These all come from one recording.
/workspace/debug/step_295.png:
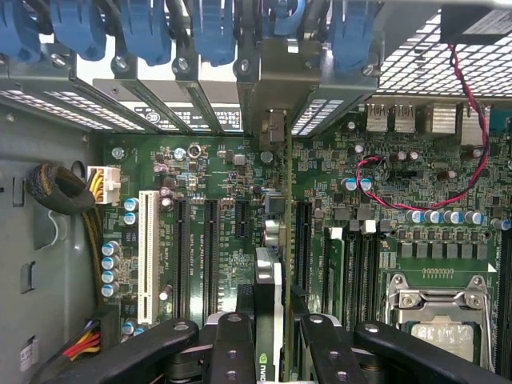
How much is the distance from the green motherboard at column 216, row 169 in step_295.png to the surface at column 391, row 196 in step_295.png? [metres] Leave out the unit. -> 0.120
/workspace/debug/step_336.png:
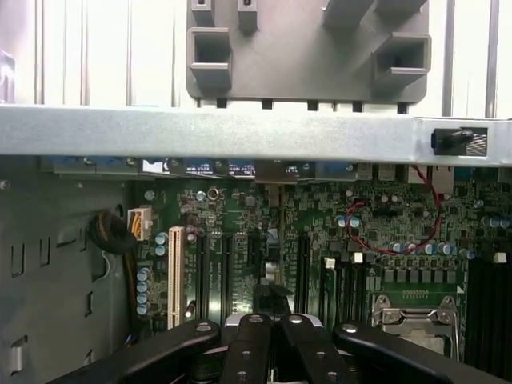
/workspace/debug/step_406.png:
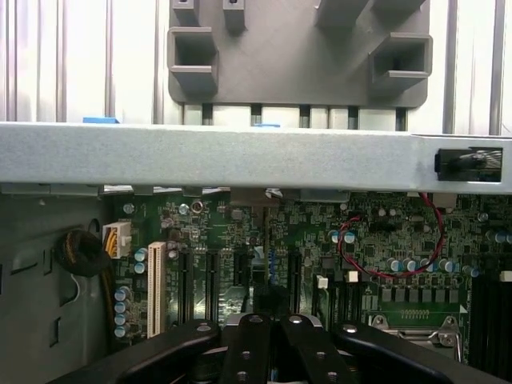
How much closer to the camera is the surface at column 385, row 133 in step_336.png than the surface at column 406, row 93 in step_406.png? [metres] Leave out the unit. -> 0.147
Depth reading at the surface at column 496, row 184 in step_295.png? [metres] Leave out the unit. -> 0.215
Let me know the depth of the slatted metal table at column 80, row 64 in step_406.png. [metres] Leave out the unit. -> 0.257
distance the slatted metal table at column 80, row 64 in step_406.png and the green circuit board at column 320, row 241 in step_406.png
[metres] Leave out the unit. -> 0.241
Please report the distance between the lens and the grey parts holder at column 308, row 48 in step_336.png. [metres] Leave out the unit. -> 0.273
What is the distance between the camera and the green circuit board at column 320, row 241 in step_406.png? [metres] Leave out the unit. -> 0.240
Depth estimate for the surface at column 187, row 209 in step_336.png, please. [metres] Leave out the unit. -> 0.254
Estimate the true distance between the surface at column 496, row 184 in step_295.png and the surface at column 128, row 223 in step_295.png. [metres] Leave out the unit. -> 0.252
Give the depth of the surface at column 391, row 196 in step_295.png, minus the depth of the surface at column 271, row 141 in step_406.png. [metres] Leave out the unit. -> 0.127
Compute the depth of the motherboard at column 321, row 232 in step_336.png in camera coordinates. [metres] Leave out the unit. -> 0.258
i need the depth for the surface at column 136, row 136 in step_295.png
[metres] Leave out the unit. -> 0.212
